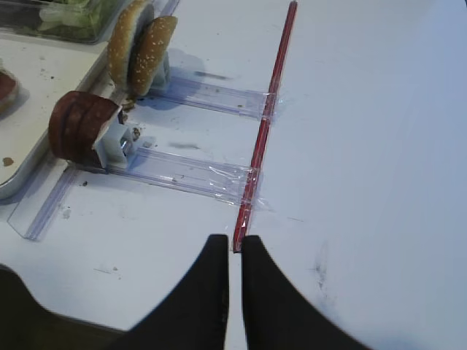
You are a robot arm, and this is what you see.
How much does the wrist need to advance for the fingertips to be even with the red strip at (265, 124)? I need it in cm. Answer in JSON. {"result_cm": 25.3}
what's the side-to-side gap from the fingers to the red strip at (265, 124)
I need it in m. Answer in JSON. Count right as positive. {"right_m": 0.034}
